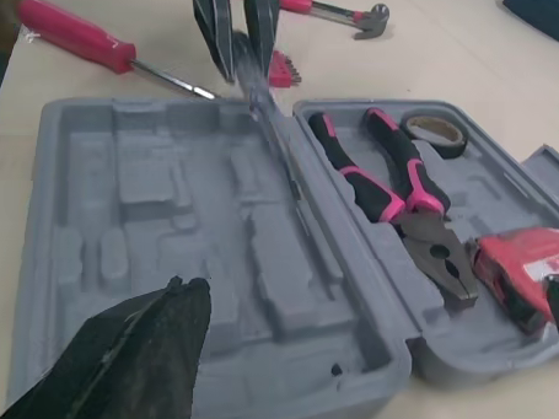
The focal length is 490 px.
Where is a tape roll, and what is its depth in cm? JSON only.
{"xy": [439, 132], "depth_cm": 31.2}
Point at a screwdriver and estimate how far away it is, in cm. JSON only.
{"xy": [57, 25], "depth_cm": 31.3}
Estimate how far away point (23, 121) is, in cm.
24.9
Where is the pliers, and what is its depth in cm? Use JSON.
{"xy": [417, 209], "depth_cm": 23.6}
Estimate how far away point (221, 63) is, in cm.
24.1
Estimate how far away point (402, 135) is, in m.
0.280
